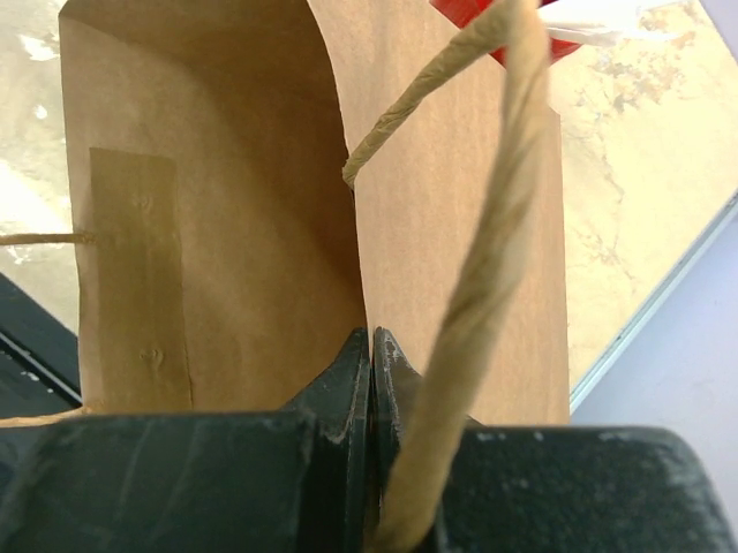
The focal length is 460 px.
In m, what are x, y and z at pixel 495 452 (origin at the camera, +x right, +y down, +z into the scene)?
(0.008, 0.012, 0.032)

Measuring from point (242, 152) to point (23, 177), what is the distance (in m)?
0.219

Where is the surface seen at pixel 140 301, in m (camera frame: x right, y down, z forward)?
(-0.110, 0.008, 0.208)

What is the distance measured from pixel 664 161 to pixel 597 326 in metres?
0.204

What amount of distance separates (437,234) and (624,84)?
1.429ft

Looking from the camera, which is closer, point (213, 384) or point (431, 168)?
point (431, 168)

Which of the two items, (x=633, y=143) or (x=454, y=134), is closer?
(x=454, y=134)

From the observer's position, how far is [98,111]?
0.193 metres

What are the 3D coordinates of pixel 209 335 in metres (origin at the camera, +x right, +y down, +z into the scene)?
(-0.088, 0.027, 0.237)

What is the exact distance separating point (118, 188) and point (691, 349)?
1.813 feet

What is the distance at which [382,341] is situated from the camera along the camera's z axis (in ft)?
0.413

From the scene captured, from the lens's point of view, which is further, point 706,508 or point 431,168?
point 431,168

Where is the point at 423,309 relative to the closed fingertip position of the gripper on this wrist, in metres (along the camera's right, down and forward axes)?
(0.019, -0.008, 0.025)

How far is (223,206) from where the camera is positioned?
0.245 metres

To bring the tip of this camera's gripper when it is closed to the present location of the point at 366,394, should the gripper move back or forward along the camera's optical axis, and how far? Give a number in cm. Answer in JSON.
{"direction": "back", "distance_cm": 5.6}

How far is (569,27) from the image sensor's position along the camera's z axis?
11.39 inches

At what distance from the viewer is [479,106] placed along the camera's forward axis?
216mm

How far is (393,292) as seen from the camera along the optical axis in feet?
0.515

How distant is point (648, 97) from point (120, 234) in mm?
543

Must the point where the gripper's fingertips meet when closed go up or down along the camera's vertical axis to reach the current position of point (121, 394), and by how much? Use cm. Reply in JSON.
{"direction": "down", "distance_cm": 3.1}

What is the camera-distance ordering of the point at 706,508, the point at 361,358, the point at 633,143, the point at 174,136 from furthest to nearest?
the point at 633,143 > the point at 174,136 > the point at 361,358 > the point at 706,508

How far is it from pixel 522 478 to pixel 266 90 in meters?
0.263

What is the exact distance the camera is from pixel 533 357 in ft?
0.762

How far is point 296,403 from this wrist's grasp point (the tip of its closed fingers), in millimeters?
66

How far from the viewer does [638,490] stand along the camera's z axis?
30mm

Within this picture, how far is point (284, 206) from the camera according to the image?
0.887 ft

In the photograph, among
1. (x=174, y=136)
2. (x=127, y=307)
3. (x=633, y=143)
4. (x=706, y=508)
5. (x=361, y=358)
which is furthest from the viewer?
(x=633, y=143)
